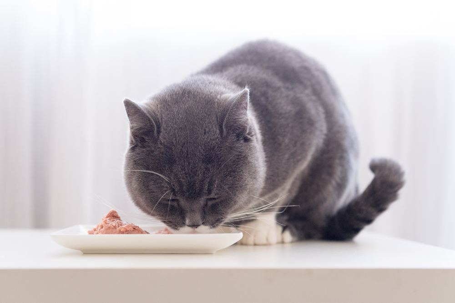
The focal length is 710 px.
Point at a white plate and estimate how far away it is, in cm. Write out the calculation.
Position in the image: (143, 241)
Endpoints: (52, 237), (236, 241)
Size in the image = √((236 − 52)² + (241 − 237)²) = 184 px
Real size ≈ 15.5 cm
Distance from the camera = focal length × real size ÷ size in the image = 710 × 15.5 ÷ 184 = 59.8 cm
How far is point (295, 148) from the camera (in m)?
0.754
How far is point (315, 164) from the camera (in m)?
0.788
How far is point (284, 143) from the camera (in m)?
0.747
